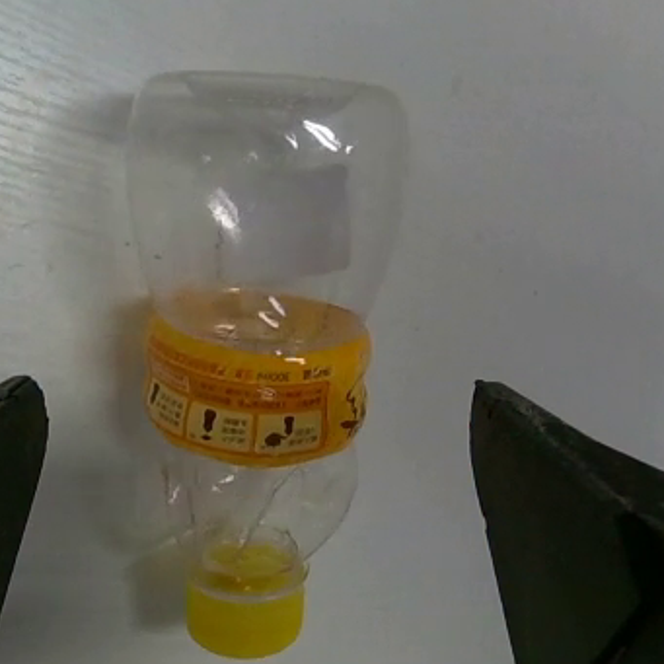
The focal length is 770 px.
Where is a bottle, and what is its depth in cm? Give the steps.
Position in the image: (263, 178)
Opposite edges: (229, 654), (273, 76)
Size in pixels = √((273 - 229)² + (654 - 76)²) = 580 px
Physical size ≈ 15.9 cm
Distance from the camera = focal length × physical size / size in pixels = 770 × 15.9 / 580 = 21.1 cm
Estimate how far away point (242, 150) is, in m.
0.218
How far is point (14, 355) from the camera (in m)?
0.187
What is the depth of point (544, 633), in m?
0.106
